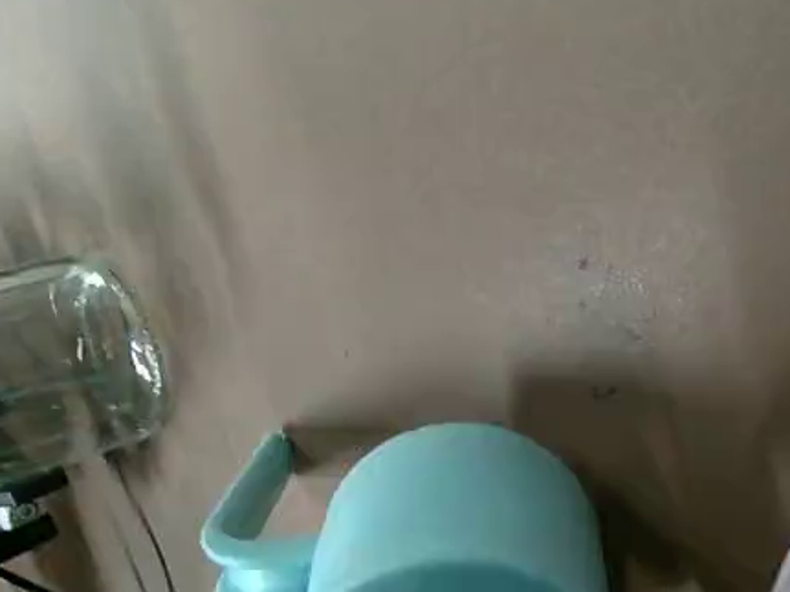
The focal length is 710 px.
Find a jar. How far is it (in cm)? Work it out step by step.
Position in the image: (35, 378)
Opposite edges: (1, 271), (49, 471)
Size in pixels = sqrt((49 - 1)**2 + (471 - 271)**2) = 206 px
Real size ~ 8.0 cm
Depth = focal length * real size / size in pixels = 710 * 8.0 / 206 = 27.6 cm
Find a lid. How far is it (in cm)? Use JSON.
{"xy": [449, 534], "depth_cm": 11.9}
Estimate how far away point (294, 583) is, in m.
0.156
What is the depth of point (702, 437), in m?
0.141
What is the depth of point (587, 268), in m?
0.145
